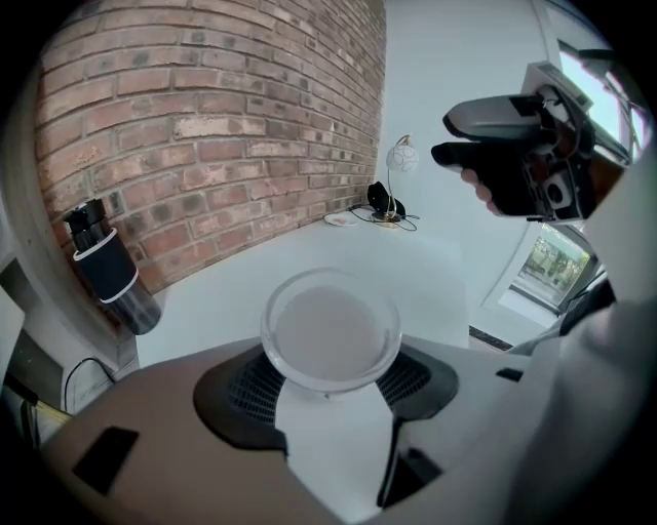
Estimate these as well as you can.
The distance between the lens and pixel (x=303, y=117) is 39.8cm.
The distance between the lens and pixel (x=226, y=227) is 36.9cm.
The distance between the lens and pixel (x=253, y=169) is 36.2cm.
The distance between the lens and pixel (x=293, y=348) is 8.3cm.
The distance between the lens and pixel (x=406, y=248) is 52.5cm.
